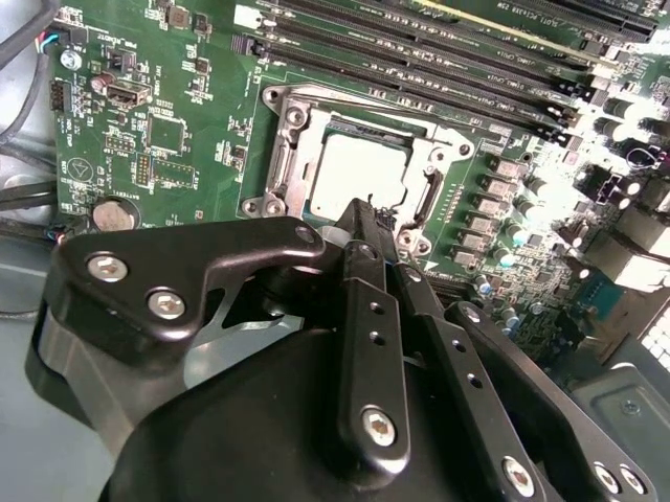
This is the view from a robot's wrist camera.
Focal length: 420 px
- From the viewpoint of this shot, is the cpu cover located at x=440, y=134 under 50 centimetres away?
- yes
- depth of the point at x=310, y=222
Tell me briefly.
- I'd estimate 21.2 centimetres.
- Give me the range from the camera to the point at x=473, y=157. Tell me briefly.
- The depth is 20.2 centimetres.
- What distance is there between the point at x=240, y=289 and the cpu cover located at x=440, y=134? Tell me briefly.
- Just about 13.4 centimetres.
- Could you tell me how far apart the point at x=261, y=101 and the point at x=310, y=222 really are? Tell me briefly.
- Roughly 6.2 centimetres in a straight line.
